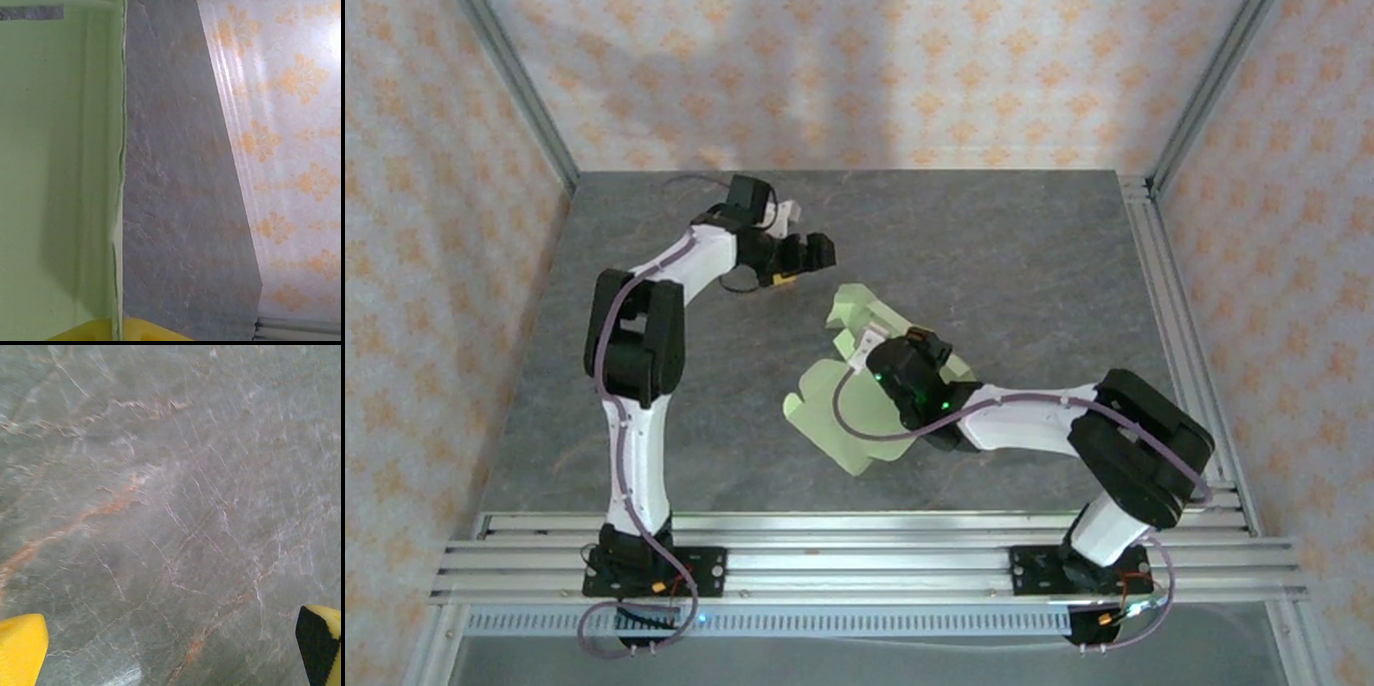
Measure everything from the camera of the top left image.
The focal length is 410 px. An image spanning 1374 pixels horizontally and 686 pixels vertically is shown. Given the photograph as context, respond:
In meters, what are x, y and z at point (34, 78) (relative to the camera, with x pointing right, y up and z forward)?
(-0.056, 0.038, 0.164)

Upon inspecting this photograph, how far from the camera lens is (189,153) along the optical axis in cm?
42.0

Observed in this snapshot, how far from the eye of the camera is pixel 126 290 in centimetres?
28.7

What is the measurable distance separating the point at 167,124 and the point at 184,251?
120 mm

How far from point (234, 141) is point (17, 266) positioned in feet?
1.469

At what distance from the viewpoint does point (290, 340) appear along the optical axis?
2.232ft

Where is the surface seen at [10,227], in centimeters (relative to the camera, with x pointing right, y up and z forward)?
(-6.0, -2.1, 14.8)

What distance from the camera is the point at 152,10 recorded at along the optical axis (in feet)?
1.201

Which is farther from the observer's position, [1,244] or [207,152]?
[207,152]

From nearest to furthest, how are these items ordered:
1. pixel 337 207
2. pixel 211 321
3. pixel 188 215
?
pixel 188 215 < pixel 211 321 < pixel 337 207

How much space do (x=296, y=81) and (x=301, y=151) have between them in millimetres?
92

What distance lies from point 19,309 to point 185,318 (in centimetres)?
26.1

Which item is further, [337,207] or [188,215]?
[337,207]

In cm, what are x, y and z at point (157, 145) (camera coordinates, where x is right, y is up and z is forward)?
(-1.2, 2.1, 35.4)

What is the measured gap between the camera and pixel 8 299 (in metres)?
0.143

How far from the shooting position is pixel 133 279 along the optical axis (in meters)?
0.297

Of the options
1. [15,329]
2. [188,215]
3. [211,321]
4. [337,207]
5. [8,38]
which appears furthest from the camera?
[337,207]

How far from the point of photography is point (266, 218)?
2.018ft

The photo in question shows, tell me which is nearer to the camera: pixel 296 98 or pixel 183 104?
pixel 183 104

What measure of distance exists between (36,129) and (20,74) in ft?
0.080

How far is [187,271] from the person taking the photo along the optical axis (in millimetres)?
394

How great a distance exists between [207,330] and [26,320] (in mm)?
322

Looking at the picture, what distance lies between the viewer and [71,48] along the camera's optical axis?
6.73 inches
